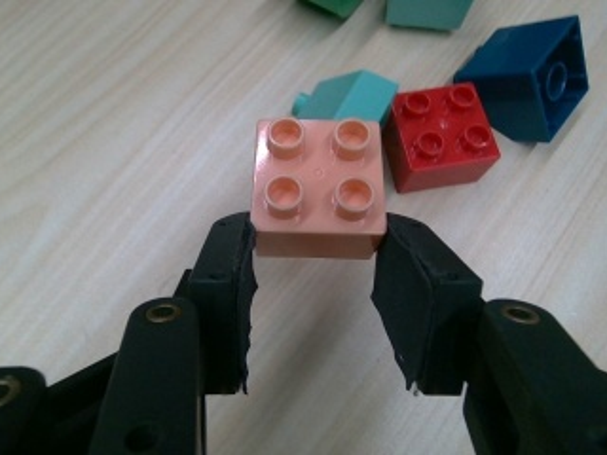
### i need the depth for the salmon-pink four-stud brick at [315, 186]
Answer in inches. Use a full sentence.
In camera coordinates, the salmon-pink four-stud brick at [315, 186] has a depth of 3.9 in.

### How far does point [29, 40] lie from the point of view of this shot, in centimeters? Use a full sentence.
From where the picture was taken, point [29, 40] is about 17.8 cm away.

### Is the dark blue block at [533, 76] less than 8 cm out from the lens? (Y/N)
N.

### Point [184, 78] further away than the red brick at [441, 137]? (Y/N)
Y.

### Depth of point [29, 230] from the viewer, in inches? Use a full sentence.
The z-distance from the camera to point [29, 230] is 5.9 in.

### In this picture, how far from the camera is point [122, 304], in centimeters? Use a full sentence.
The camera sees point [122, 304] at a depth of 14.2 cm.

